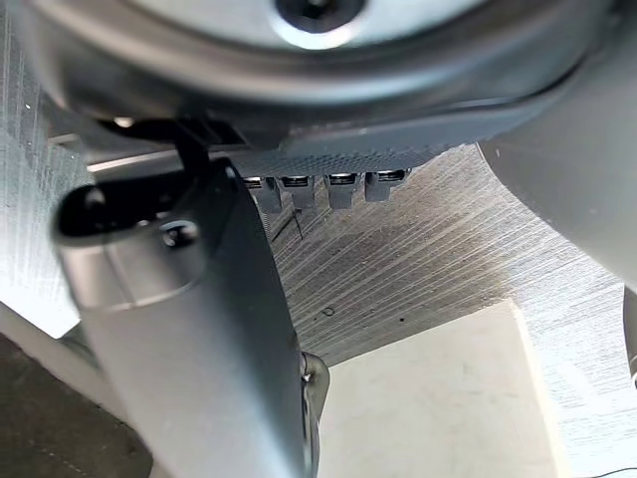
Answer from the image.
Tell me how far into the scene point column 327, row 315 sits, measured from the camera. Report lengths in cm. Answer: 102.6cm
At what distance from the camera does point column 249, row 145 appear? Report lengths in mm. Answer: 63mm
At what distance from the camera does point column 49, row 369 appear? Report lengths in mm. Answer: 246mm
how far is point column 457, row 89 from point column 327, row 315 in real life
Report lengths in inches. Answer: 39.9in
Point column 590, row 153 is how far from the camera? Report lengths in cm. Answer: 6.8cm
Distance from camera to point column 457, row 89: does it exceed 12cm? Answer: no
